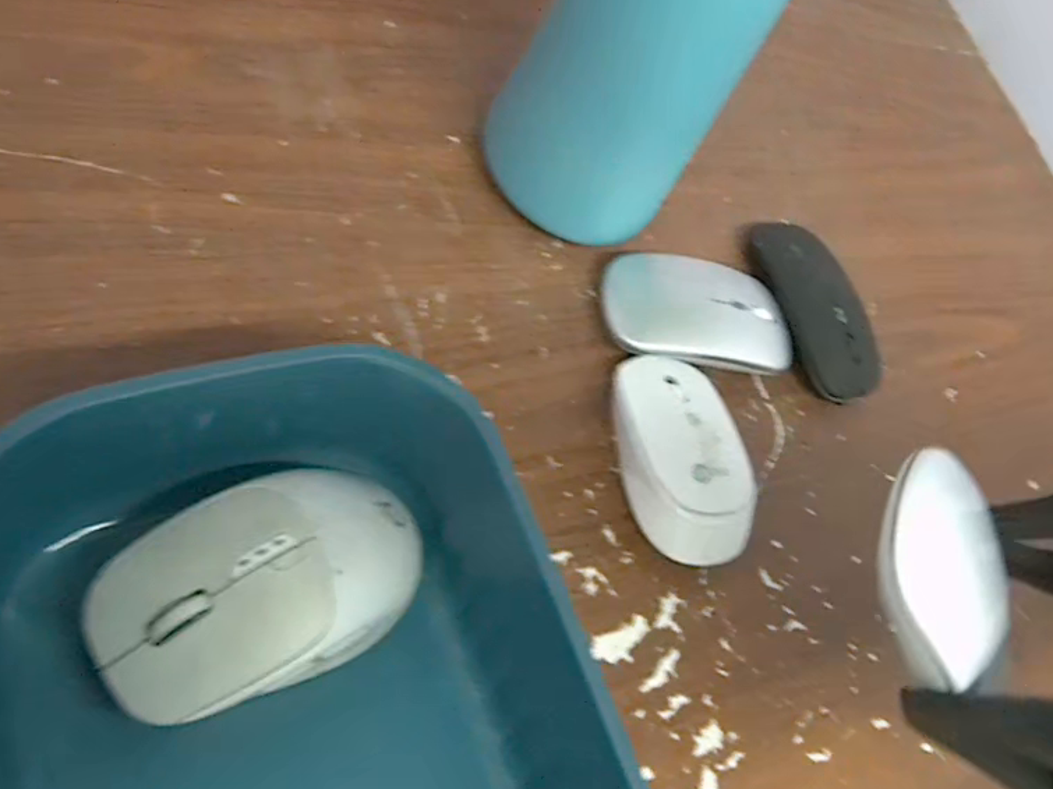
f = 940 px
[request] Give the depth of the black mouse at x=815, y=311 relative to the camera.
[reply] The camera is 51 centimeters from the black mouse at x=815, y=311.
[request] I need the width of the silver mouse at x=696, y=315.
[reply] 5 centimeters, roughly.
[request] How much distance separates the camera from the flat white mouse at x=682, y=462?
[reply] It's roughly 41 centimeters from the lens.
